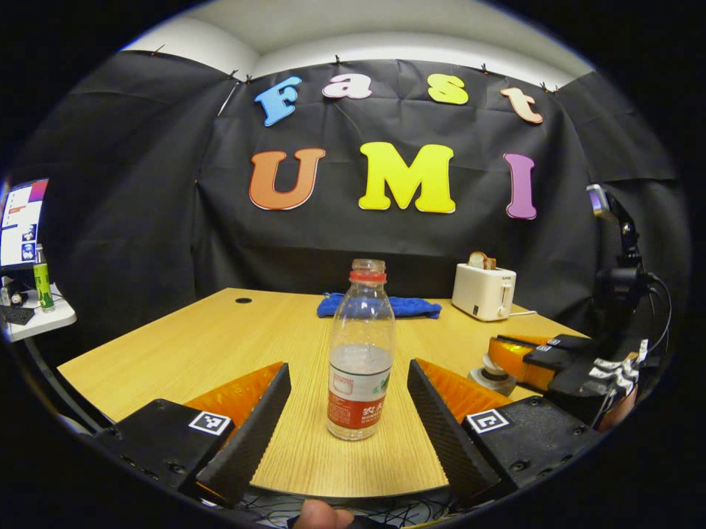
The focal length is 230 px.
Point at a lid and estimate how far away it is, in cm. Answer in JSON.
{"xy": [493, 373], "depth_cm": 19.8}
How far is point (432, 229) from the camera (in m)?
0.69
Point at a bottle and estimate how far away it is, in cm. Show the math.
Location: (360, 345)
Edges: (328, 349), (393, 351)
Apparent size = sqrt((393 - 328)^2 + (351 - 349)^2) = 65 px
Physical size ≈ 4.8 cm
Distance = focal length * physical size / apparent size = 230 * 4.8 / 65 = 17.0 cm
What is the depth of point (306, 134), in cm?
73.2
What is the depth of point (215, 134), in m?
0.72
